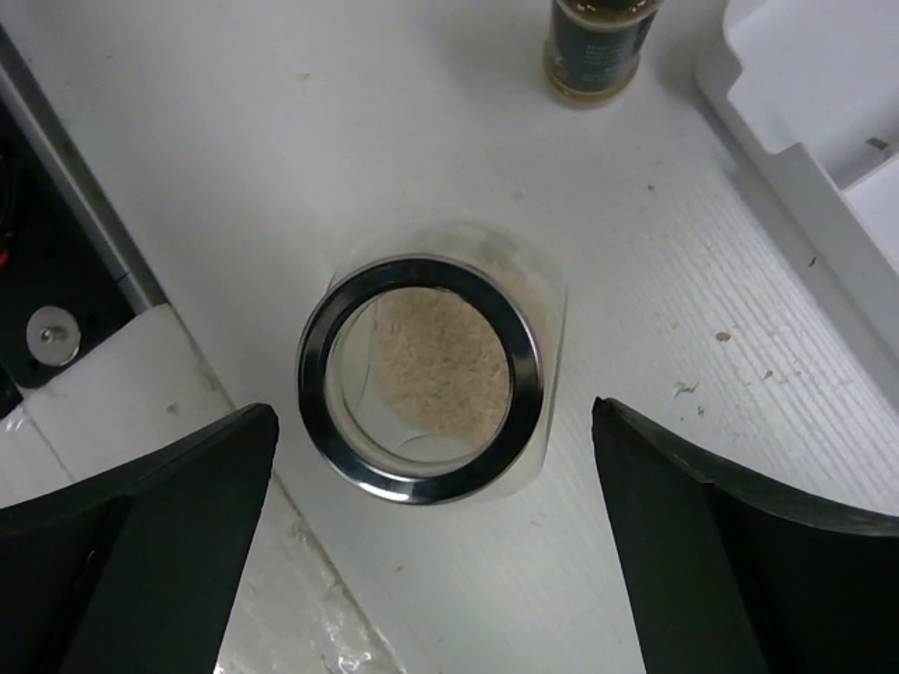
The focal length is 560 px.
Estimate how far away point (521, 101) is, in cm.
24.2
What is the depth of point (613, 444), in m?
0.131
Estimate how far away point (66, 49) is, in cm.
27.2
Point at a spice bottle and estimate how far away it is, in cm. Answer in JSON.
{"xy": [592, 55], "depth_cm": 18.5}
